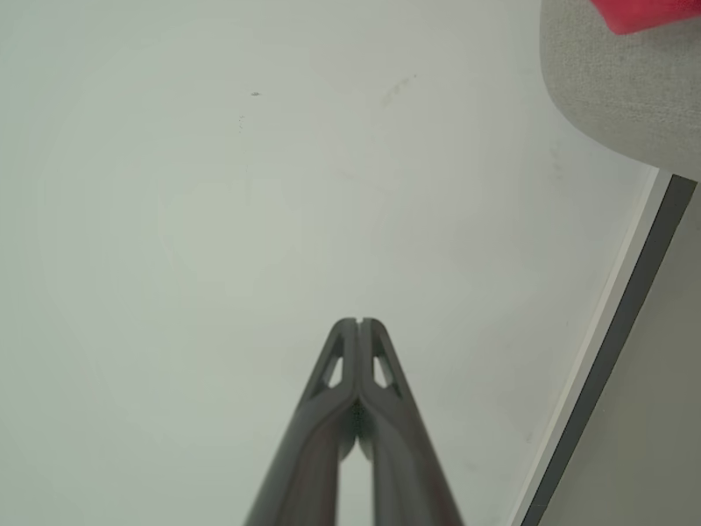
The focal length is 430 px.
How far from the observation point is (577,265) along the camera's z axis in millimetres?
605

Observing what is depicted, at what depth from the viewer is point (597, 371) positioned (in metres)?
0.66

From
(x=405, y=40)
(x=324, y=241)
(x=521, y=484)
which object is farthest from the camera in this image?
(x=521, y=484)

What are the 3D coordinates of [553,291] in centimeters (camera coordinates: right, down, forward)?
(29.8, 4.2, 62.0)

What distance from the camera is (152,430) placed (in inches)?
27.69

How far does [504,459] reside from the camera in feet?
2.42

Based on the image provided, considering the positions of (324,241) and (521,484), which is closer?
(324,241)

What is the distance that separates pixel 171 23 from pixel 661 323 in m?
0.76

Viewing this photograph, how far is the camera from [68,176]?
55.1 centimetres

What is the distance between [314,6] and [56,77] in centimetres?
30.6

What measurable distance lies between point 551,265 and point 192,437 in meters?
0.64

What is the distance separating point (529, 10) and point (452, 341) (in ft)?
1.42

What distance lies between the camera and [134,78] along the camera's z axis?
1.681 ft

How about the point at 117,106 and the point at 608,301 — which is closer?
the point at 117,106

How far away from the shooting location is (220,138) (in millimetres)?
538

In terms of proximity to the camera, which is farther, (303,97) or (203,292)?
(203,292)

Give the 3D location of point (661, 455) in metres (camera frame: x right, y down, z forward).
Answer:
(0.449, 0.277, 0.570)

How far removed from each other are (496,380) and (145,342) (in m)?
0.55

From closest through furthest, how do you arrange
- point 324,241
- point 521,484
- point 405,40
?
point 405,40, point 324,241, point 521,484

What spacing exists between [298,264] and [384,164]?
0.581 ft

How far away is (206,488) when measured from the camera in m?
0.75

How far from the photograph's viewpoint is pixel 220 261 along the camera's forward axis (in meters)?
0.60

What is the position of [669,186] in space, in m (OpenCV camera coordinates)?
(0.418, -0.102, 0.553)
